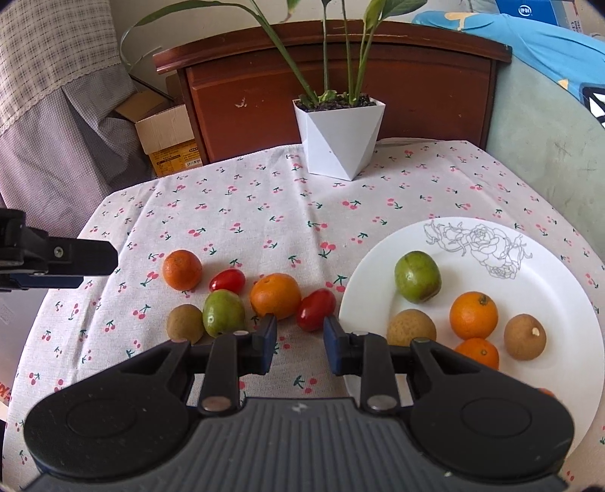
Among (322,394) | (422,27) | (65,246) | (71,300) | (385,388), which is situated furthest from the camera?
(422,27)

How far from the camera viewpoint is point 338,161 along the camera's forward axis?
29.0cm

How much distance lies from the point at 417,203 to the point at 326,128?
0.118m

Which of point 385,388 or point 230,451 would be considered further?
point 385,388

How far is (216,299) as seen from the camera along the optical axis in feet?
0.559

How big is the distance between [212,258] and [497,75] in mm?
489

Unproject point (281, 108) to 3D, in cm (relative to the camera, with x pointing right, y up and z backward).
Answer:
(-2.2, 18.8, -33.2)

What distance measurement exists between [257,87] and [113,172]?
1.098ft

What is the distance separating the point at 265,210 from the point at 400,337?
0.619 ft

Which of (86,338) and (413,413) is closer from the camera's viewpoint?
(413,413)

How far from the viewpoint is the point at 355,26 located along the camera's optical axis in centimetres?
24.3

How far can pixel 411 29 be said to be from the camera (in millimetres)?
243

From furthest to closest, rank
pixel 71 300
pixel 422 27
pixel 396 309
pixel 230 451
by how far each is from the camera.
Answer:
pixel 422 27 > pixel 71 300 > pixel 396 309 > pixel 230 451

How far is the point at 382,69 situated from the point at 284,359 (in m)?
0.352

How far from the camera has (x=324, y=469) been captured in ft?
0.126

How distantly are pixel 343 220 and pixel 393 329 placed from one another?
131 mm

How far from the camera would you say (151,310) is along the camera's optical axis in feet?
0.650

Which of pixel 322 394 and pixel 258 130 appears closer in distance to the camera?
pixel 322 394

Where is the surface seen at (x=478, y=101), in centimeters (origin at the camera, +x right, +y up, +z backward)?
(28.0, 23.6, -32.4)

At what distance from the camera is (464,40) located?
247 millimetres

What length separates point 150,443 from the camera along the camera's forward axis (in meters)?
0.039

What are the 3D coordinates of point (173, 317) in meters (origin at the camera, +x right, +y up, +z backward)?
(-0.081, -0.041, -0.166)

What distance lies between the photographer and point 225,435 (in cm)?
4.6
